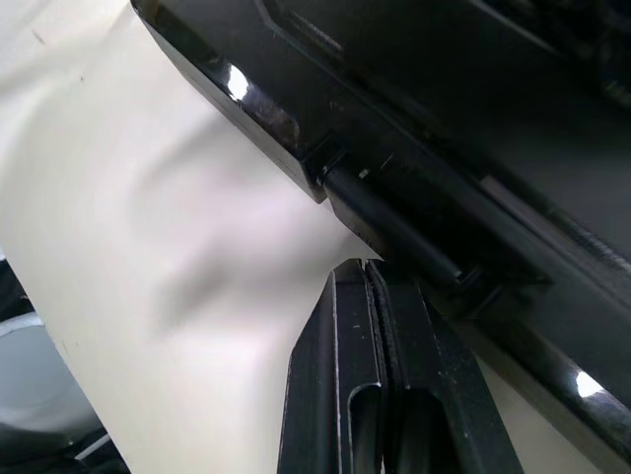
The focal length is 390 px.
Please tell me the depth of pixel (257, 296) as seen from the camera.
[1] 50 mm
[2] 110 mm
2
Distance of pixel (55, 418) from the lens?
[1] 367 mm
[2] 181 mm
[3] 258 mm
3
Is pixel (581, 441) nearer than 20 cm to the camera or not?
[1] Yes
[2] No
1
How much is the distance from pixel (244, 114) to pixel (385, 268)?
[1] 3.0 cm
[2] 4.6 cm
2
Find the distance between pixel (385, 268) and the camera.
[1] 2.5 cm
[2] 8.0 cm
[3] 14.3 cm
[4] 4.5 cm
2
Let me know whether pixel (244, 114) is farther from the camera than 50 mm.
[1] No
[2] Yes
2
